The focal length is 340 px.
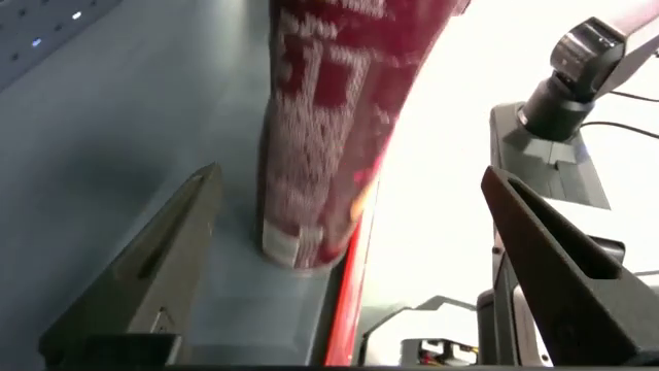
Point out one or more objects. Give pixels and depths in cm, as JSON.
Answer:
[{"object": "can", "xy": [330, 123], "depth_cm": 12.0}]

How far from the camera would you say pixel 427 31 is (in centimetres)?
9.7

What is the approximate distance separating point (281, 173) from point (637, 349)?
123 mm

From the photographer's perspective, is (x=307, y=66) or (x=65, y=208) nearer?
(x=307, y=66)

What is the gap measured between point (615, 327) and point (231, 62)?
0.348 meters

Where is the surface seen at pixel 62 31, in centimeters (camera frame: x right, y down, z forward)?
(-23.1, -14.1, 29.5)

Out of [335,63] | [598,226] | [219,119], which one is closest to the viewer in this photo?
[335,63]

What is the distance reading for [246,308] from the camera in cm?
20.1

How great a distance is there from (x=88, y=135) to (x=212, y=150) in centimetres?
9.2

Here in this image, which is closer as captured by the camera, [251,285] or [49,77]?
[251,285]

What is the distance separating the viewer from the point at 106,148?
25.2cm

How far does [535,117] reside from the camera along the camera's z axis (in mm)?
497

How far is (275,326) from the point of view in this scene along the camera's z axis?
0.198 meters

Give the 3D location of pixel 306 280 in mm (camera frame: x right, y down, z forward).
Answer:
(-13, 57, 218)

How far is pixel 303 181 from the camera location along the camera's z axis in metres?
0.148

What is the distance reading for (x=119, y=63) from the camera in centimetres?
31.0

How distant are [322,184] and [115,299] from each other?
91 millimetres

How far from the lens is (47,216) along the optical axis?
0.702 feet
